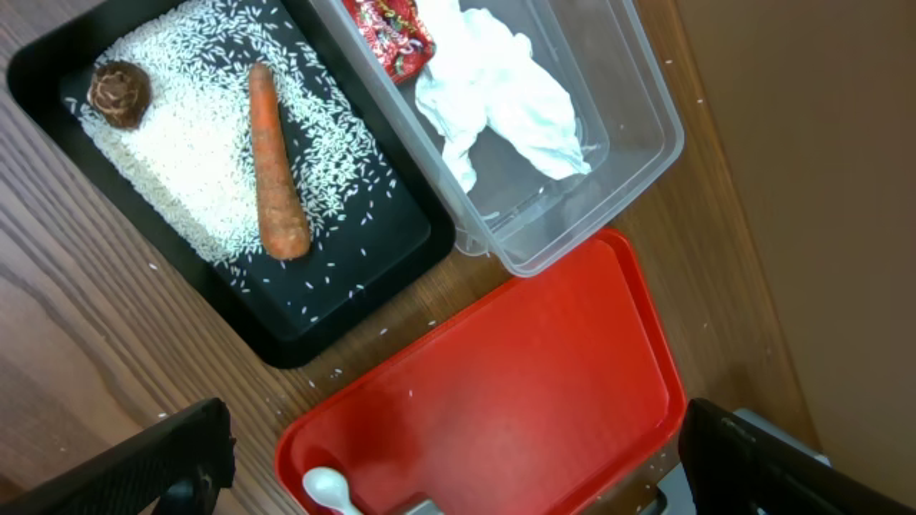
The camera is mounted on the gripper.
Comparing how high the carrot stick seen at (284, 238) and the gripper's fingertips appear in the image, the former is higher.
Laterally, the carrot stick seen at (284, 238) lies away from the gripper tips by 0.130 meters left.
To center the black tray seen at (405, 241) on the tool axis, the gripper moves 0.048 meters left and 0.096 meters down.
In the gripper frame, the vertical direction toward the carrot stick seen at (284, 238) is down.
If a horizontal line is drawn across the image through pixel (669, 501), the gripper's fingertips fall above it.
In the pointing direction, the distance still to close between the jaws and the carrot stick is 0.244 meters.
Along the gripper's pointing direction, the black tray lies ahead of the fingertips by 0.308 meters.
